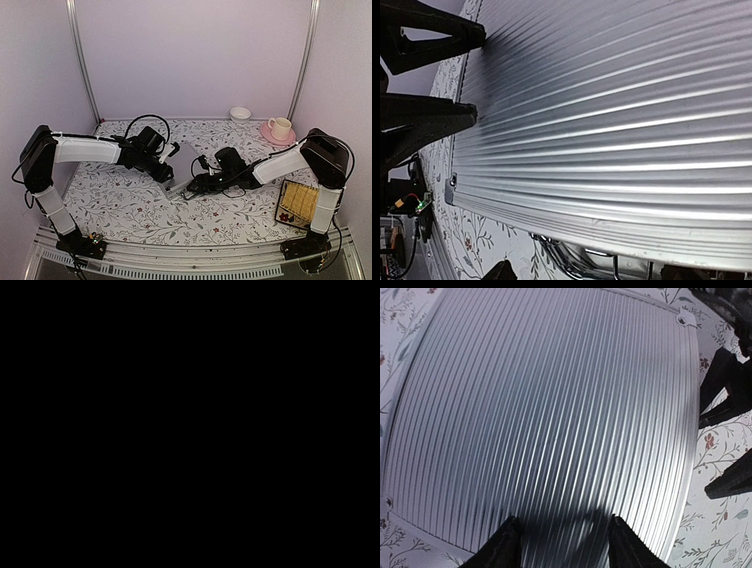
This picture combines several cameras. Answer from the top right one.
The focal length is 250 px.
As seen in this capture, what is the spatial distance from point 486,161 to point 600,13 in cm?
7.5

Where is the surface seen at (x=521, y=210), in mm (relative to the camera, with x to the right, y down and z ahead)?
(-15, 24, 82)

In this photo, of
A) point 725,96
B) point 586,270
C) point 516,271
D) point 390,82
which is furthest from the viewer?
point 390,82

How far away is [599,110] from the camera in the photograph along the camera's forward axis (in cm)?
6.2

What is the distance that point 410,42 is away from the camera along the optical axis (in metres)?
0.138

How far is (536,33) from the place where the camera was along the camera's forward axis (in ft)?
0.300

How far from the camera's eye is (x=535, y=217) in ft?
0.251

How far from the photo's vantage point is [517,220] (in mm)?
83

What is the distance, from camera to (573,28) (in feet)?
0.246

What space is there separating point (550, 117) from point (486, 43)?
8.4cm

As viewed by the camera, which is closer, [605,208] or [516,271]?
[605,208]

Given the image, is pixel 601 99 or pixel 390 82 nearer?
pixel 601 99

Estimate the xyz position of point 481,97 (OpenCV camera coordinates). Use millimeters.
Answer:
(-43, -21, 122)

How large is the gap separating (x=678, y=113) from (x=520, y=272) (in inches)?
7.20

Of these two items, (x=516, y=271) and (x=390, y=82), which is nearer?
(x=516, y=271)

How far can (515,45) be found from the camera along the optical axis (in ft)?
0.337

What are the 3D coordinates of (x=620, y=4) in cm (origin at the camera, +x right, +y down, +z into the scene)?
(1.4, -3.7, 6.2)

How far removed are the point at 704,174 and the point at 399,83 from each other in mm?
623

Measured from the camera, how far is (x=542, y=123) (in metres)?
0.079

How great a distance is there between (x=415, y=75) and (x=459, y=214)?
39.2 centimetres

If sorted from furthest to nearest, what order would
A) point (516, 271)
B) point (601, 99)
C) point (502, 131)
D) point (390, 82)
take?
point (390, 82), point (516, 271), point (502, 131), point (601, 99)

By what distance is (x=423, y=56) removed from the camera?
140mm

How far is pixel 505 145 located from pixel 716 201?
0.247ft
